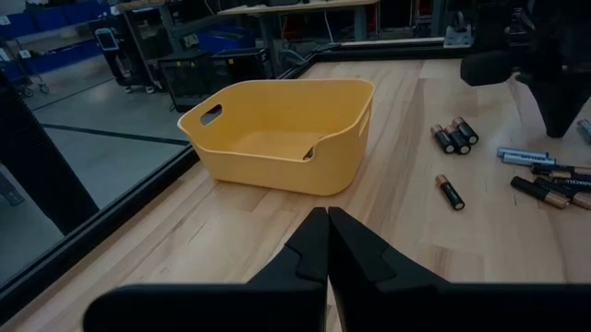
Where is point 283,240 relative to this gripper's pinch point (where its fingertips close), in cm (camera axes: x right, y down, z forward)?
(-2.3, 4.5, 15.8)

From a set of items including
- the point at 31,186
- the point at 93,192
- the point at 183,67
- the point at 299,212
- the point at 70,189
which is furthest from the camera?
the point at 183,67

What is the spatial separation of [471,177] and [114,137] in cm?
275.5

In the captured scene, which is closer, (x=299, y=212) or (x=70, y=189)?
(x=299, y=212)

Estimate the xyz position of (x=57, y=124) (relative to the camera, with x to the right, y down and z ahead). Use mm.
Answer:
(-2414, -451, 2976)

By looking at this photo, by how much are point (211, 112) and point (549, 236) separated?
378 millimetres

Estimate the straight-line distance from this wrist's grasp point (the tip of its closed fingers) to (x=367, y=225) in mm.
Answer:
169

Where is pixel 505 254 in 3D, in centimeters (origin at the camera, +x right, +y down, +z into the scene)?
(15.5, 6.4, 22.1)

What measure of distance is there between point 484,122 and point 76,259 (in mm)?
485

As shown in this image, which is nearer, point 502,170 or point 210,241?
point 210,241

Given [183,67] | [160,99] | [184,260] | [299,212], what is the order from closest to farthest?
[184,260], [299,212], [183,67], [160,99]

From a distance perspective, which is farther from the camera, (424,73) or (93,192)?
(93,192)

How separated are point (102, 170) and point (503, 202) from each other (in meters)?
2.301

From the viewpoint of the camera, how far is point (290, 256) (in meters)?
0.067

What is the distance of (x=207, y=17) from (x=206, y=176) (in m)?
3.424

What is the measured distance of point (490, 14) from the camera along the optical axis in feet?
1.802

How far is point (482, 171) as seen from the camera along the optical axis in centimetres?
30.4

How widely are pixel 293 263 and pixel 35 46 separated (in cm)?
482.4

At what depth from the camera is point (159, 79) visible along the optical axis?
3.305m

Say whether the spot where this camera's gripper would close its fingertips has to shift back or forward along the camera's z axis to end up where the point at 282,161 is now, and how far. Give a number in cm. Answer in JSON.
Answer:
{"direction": "forward", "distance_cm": 17.1}

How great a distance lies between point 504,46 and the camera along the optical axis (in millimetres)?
568

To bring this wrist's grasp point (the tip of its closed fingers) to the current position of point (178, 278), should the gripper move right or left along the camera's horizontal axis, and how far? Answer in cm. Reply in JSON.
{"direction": "left", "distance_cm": 10.9}

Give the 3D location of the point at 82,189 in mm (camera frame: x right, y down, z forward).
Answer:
(-735, 71, 1013)

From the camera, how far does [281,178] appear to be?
300mm

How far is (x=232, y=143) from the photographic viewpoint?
40.3 centimetres

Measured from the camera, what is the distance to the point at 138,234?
0.302 m

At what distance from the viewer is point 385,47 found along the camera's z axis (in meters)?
0.696
